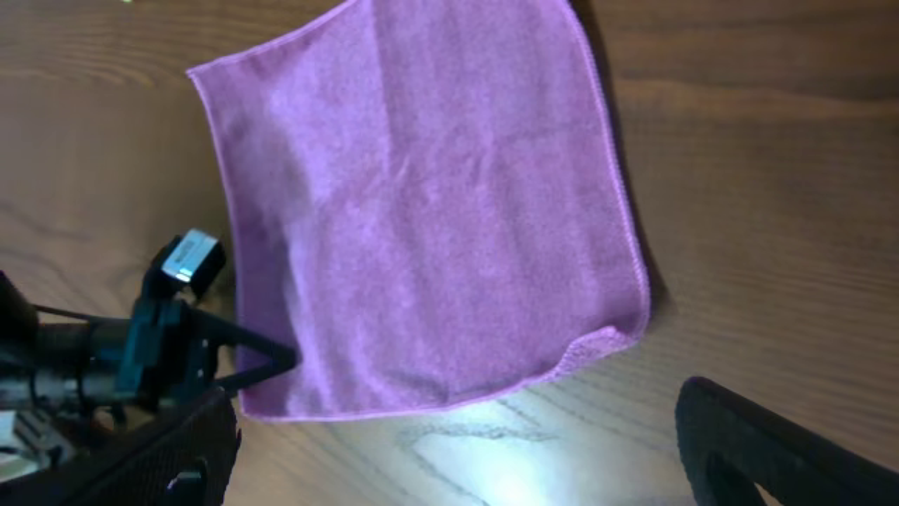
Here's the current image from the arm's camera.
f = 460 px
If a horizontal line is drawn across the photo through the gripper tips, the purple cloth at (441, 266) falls above it.
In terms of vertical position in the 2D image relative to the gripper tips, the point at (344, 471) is further down.
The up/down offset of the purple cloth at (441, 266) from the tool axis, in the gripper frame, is 6cm down.
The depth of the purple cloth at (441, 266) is 30cm.
